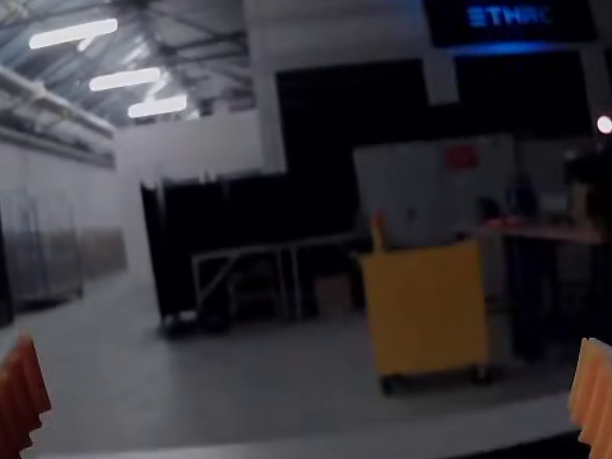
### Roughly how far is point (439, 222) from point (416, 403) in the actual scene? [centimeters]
353.7

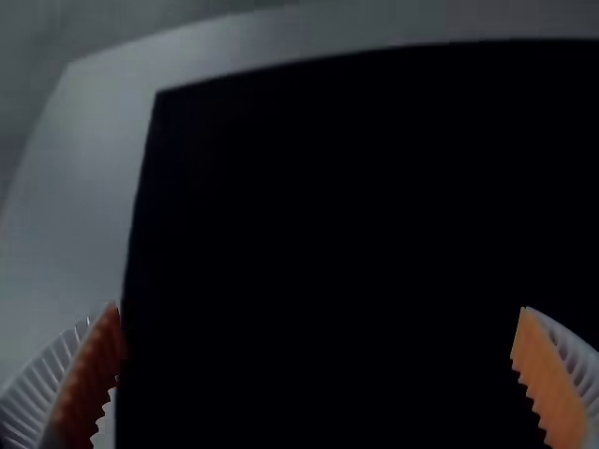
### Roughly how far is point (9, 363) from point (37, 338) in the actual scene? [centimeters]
5.2

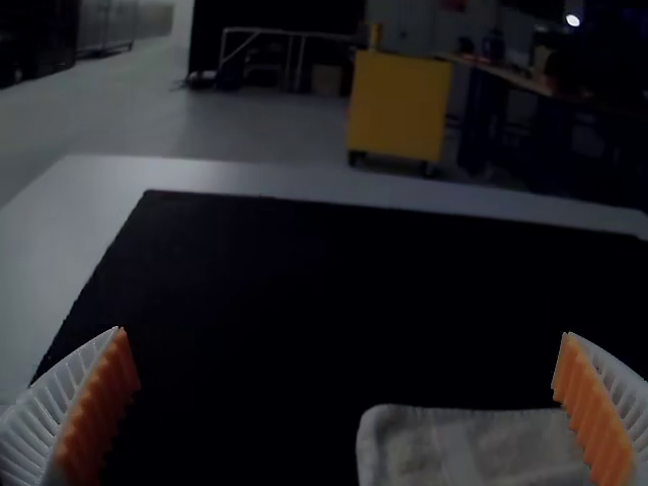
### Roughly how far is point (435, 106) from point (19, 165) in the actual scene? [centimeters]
314.2

